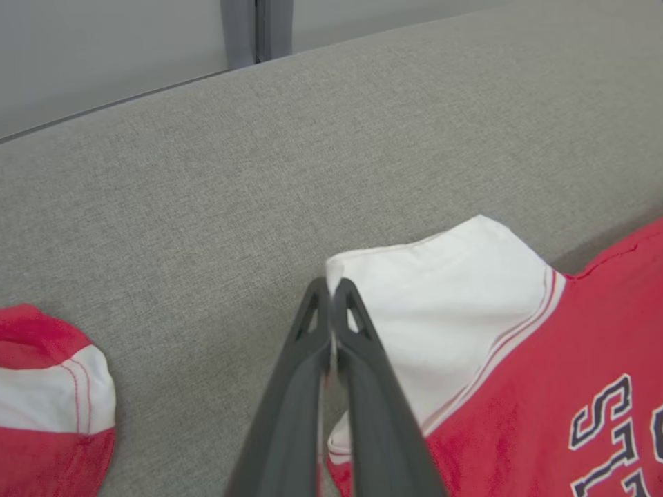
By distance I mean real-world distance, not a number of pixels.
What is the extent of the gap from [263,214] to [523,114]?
241mm

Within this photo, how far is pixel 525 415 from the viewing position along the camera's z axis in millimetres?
182

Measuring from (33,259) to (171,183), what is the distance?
0.282ft

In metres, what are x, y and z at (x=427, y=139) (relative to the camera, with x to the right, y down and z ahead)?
(0.073, -0.083, 0.259)

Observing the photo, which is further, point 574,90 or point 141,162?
point 574,90

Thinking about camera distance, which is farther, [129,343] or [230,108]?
[230,108]

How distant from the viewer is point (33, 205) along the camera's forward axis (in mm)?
199

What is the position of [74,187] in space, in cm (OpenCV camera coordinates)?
(-15.7, -3.7, 20.7)

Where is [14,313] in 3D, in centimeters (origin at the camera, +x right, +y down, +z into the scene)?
(-15.6, 3.2, 16.2)

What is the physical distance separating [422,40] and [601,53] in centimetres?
21.7

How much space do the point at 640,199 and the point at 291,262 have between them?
30.8cm

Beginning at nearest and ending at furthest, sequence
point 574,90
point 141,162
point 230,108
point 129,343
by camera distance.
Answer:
point 129,343
point 141,162
point 230,108
point 574,90

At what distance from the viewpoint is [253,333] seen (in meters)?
0.187

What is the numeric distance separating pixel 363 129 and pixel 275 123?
6.5cm

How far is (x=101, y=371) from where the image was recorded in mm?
163

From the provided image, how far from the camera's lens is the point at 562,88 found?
31.6cm

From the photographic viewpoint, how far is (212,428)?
0.168m

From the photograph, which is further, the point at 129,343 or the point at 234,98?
the point at 234,98

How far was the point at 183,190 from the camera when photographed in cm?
21.5

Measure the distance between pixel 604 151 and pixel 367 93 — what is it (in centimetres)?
22.0

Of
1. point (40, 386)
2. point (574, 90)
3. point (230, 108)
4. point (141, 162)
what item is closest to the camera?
point (40, 386)

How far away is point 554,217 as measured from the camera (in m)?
0.253

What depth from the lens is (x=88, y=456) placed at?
14.2 centimetres
